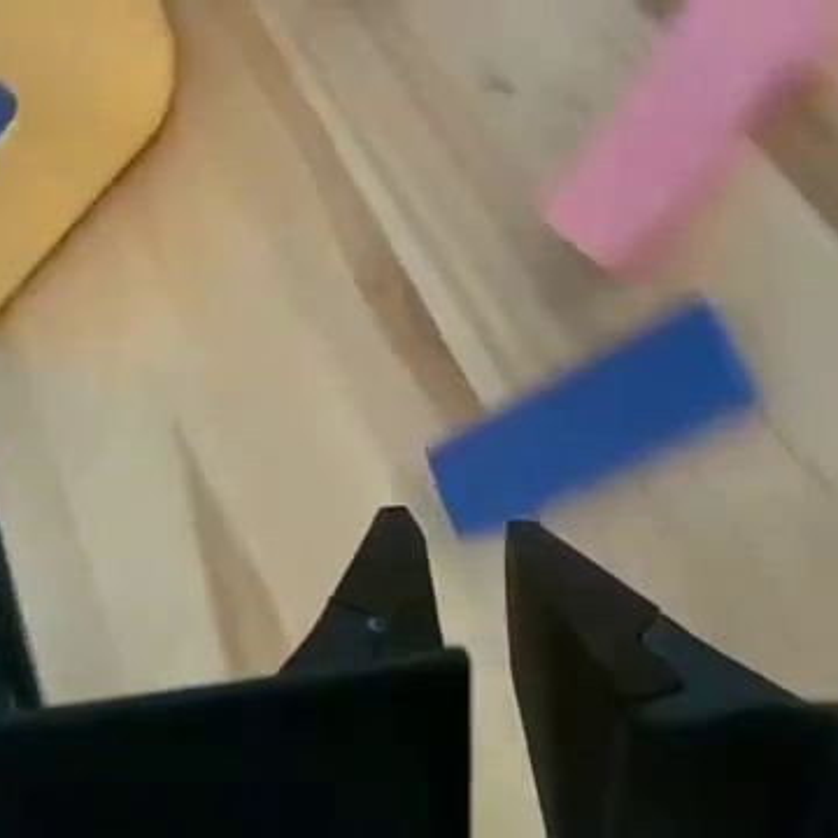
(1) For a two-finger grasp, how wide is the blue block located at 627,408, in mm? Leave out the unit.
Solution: 26
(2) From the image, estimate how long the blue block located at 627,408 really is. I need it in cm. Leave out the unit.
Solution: 8.0
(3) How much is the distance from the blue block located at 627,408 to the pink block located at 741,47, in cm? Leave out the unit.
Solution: 8.0
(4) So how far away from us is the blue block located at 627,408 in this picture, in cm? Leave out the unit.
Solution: 17.4
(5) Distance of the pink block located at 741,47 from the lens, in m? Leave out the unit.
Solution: 0.157
